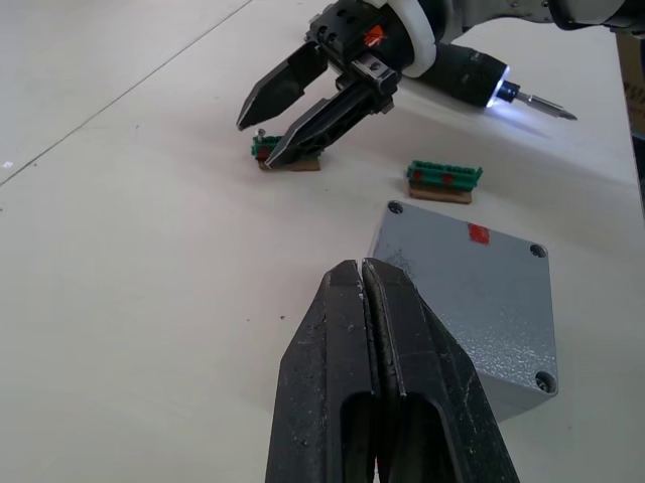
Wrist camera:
For this image, determine the depth of the lid @ (475,272). 6.6 inches
For this image, determine the depth of the point at (328,38). 9.2 inches
For this image, determine the depth of the electric screwdriver @ (479,81). 12.5 inches
For this image, determine the depth of the point at (79,166). 10.0 inches
For this image, determine the depth of the point at (227,180). 10.1 inches
